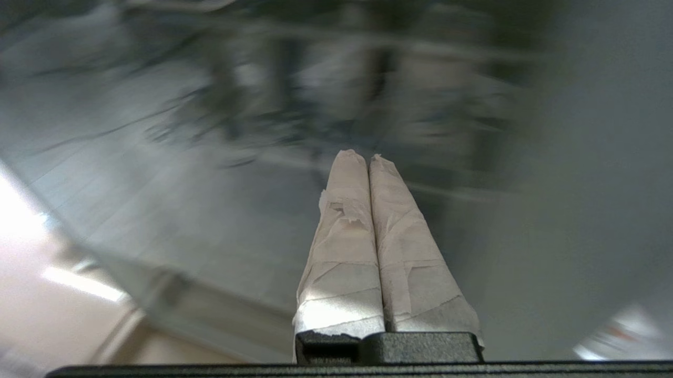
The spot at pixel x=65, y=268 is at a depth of 47.4 cm.
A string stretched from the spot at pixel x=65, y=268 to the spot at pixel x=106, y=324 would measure 12.5 cm.
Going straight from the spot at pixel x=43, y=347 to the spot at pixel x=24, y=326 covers 4.7 cm.
